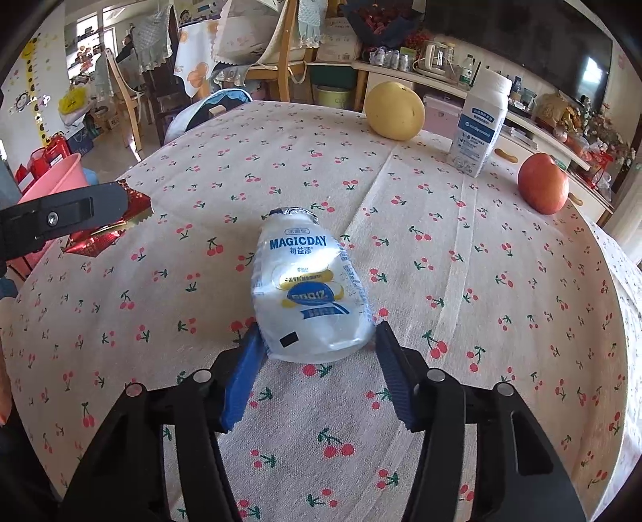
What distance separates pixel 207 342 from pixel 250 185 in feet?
0.472

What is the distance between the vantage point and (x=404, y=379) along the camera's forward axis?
72mm

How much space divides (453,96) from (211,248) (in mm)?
1417

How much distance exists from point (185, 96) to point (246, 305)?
1.484m

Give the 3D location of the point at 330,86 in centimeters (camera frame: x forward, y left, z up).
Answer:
(121.5, -4.6, 108.5)

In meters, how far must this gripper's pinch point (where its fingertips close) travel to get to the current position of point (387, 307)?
0.040

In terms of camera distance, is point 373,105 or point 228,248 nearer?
point 228,248

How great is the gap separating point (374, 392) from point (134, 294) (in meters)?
0.162

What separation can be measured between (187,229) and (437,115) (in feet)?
4.222

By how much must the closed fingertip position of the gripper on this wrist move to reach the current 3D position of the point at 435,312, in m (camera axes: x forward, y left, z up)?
(0.008, -0.067, 0.008)

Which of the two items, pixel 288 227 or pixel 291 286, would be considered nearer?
pixel 291 286

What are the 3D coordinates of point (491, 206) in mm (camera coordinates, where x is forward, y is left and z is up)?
(210, -177, 62)

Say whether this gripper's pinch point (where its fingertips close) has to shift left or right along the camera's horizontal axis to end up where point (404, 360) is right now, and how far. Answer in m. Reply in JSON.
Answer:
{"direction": "right", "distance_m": 0.028}

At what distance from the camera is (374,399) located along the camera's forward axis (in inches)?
4.20

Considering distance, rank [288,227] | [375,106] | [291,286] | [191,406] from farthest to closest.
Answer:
[375,106]
[288,227]
[291,286]
[191,406]

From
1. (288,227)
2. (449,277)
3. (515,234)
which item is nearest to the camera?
(288,227)

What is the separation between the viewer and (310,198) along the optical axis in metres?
0.197

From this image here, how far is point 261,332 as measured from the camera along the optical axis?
0.102m

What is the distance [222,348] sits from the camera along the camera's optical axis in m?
0.119

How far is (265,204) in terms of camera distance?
7.49 inches

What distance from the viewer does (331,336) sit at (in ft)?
0.317

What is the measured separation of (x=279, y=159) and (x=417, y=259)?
0.171m

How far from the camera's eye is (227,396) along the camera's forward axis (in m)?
0.065

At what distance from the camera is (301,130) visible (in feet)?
0.944

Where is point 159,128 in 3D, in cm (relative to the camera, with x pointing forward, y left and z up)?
(122.0, 111.5, 93.7)

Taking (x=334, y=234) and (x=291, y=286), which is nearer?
(x=291, y=286)

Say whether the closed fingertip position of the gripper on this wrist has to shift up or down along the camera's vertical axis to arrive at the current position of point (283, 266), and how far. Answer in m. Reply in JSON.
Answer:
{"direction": "up", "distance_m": 0.036}
